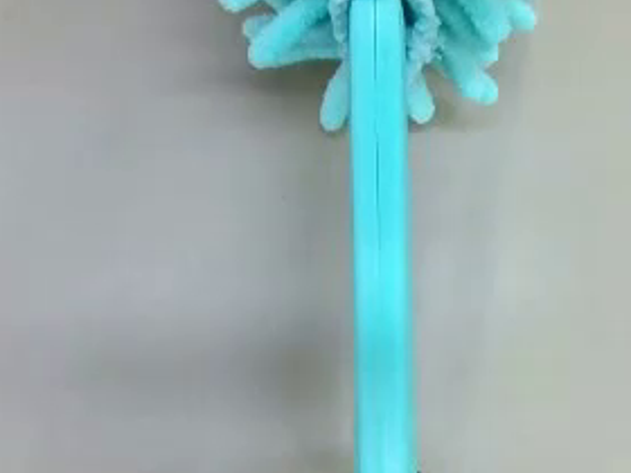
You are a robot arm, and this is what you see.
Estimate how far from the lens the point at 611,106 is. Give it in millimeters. Around 233 mm
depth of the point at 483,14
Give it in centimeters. Around 16 cm
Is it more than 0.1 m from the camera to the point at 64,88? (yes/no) Yes
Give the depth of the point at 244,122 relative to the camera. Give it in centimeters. Around 22 cm
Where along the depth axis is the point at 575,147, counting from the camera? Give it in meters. Around 0.23 m
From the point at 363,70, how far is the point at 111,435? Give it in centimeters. Around 12 cm
